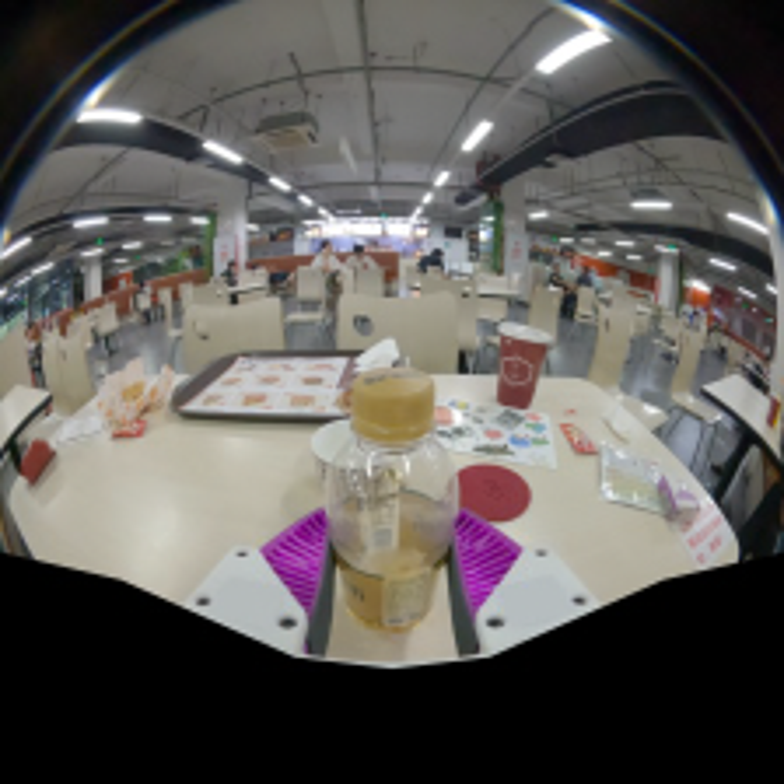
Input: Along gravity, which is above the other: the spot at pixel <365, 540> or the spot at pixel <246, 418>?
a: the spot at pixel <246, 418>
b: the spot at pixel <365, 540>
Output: b: the spot at pixel <365, 540>
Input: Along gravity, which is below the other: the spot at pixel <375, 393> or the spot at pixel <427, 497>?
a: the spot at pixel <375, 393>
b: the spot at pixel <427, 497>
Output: b: the spot at pixel <427, 497>
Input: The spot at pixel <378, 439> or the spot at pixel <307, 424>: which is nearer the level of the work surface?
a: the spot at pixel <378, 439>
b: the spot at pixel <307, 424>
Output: b: the spot at pixel <307, 424>
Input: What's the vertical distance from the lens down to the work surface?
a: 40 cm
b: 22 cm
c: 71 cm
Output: b: 22 cm
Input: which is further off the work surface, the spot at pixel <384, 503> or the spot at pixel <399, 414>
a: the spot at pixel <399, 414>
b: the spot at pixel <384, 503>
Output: a: the spot at pixel <399, 414>
